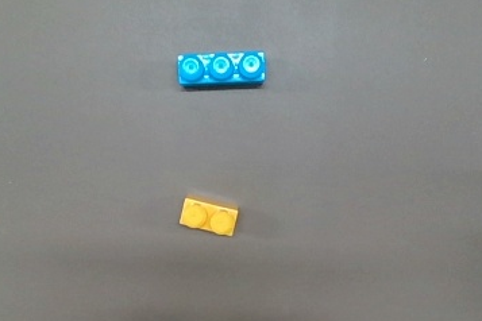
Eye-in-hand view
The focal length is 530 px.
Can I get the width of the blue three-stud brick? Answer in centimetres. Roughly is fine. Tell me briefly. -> Somewhere near 4 centimetres.
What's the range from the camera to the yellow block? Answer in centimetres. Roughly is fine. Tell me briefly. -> Estimated at 60 centimetres.
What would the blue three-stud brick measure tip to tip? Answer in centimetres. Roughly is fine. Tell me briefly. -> Estimated 9 centimetres.
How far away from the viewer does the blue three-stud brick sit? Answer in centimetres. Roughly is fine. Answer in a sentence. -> I'd say 56 centimetres.
